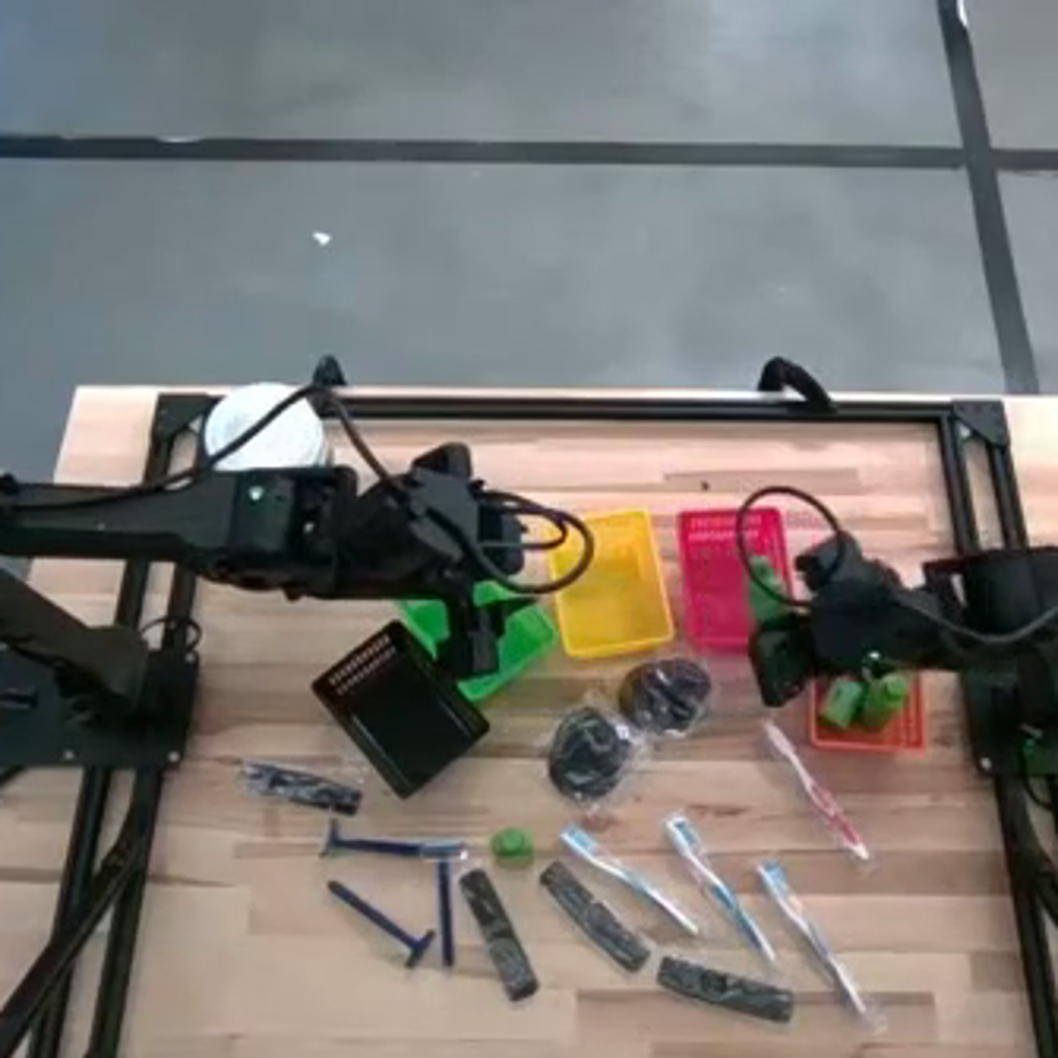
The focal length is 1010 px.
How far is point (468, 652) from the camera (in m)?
0.749
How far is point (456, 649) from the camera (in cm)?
75.9
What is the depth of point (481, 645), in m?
0.750
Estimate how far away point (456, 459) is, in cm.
77.1
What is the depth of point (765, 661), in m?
0.792
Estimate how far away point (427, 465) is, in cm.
78.5
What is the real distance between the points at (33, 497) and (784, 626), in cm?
55.2
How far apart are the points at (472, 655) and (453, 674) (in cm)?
2.5
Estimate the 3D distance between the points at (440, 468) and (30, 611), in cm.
34.9
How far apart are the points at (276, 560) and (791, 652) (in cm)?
40.4
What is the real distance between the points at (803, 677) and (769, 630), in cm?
4.8
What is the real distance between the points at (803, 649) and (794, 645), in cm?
1.9
